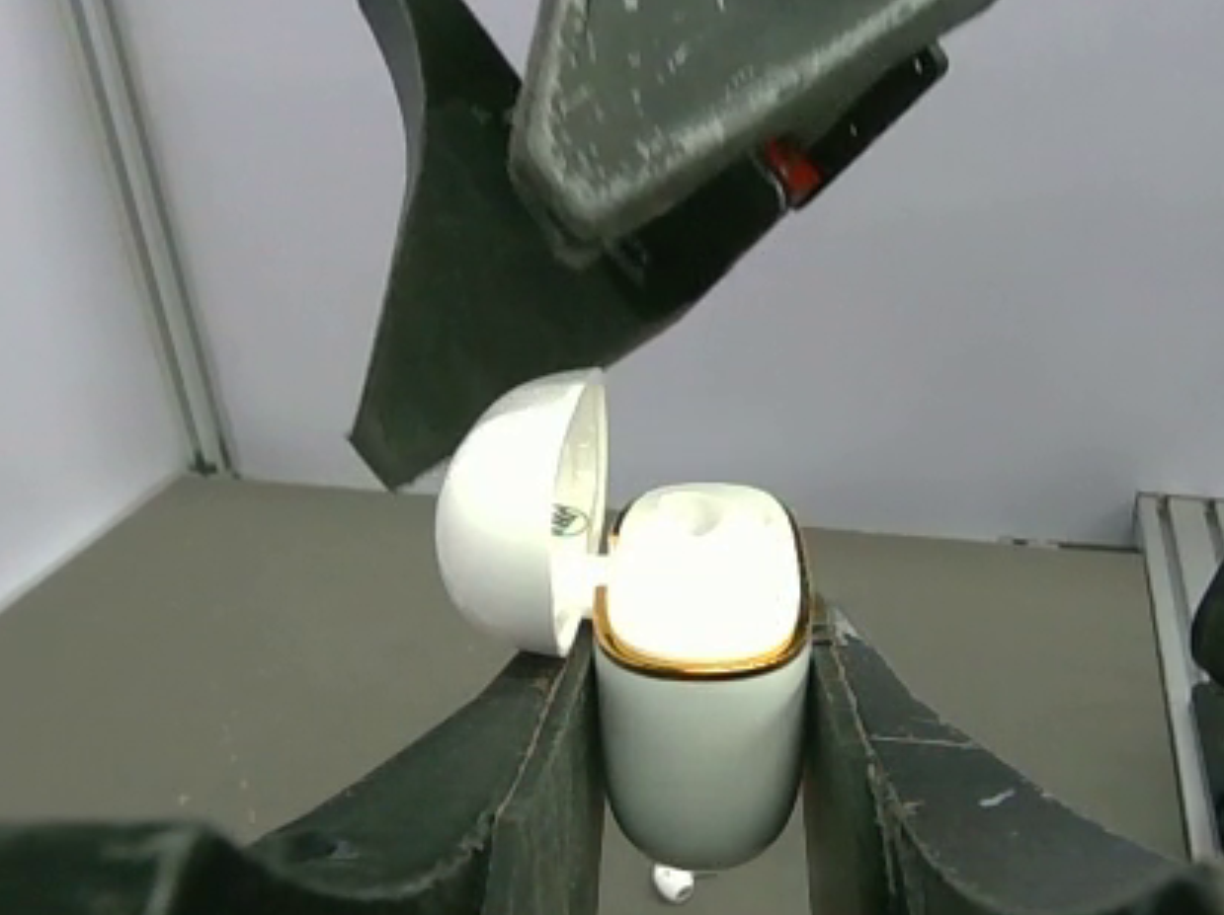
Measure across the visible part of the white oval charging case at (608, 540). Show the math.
Actual size ≈ 5.3 cm
Edges: (504, 400), (796, 793)
Size in pixels = √((796 − 504)² + (793 − 400)²) = 490 px
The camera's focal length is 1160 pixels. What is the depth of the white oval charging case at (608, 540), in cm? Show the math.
Distance = focal length × actual size / size in pixels = 1160 × 5.3 / 490 = 12.5 cm
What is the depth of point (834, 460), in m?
0.829
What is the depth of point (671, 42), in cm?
13.0
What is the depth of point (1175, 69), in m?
0.663
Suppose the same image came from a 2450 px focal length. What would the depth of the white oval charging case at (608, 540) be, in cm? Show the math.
Distance = focal length × actual size / size in pixels = 2450 × 5.3 / 490 = 26.5 cm
